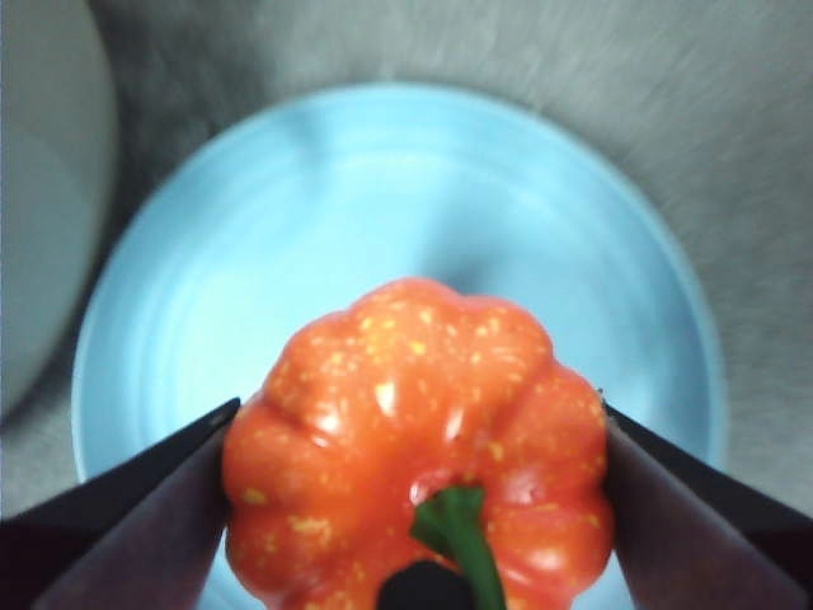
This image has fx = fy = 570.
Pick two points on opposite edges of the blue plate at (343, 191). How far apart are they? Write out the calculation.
Physical size ~ 18.8 cm
Edge pixels: (98, 284), (689, 271)
Size in pixels = sqrt((689 - 98)**2 + (284 - 271)**2) = 591 px
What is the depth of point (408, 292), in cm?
10.9
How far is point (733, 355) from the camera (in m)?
0.193
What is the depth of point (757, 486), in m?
0.189
